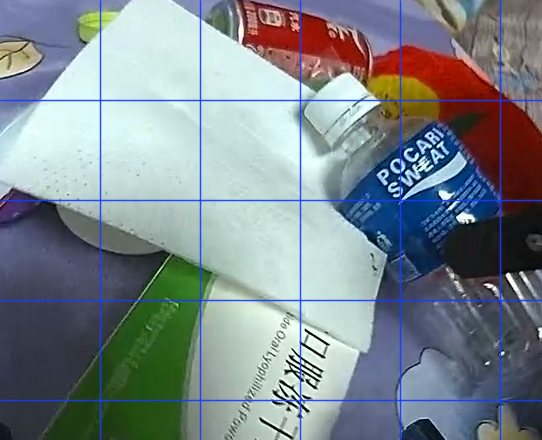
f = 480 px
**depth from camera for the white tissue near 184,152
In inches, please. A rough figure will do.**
6 inches

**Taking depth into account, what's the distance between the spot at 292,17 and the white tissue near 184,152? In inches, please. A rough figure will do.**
6 inches

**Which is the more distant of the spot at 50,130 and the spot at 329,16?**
The spot at 329,16

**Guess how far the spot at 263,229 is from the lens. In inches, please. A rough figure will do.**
6 inches

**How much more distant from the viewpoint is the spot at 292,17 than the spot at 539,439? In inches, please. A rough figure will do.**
2 inches

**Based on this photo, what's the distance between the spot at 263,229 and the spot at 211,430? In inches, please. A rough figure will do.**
3 inches

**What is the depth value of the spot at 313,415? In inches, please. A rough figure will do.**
5 inches

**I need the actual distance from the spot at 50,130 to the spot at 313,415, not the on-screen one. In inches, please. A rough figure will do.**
5 inches

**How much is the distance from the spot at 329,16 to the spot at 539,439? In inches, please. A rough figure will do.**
14 inches

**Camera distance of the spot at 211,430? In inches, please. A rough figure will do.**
5 inches

